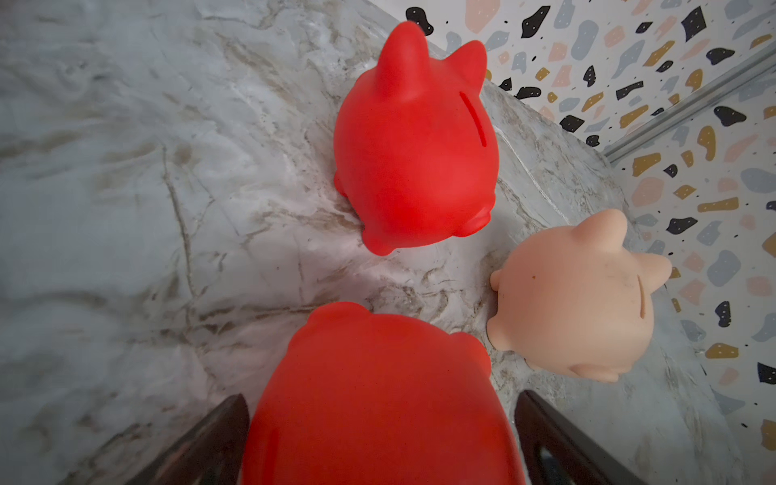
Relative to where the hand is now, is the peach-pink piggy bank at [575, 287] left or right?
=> right
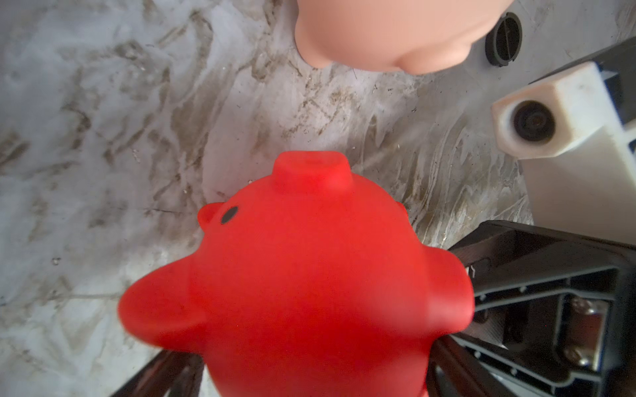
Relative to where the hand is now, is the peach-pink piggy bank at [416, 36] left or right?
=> right
